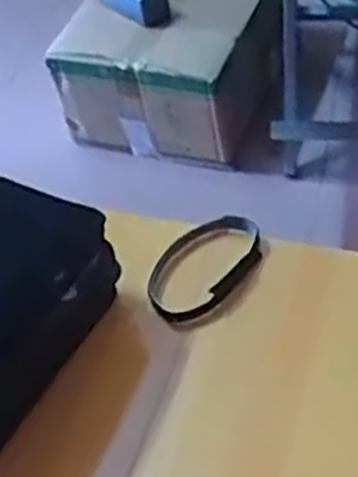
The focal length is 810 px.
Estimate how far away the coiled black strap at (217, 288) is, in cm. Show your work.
Edge pixels: (248, 218), (157, 314)
Real span ≈ 8.3 cm
Span in the image = √((248 − 157)² + (314 − 218)²) = 132 px
Depth = focal length × real span ÷ span in the image = 810 × 8.3 ÷ 132 = 50.9 cm
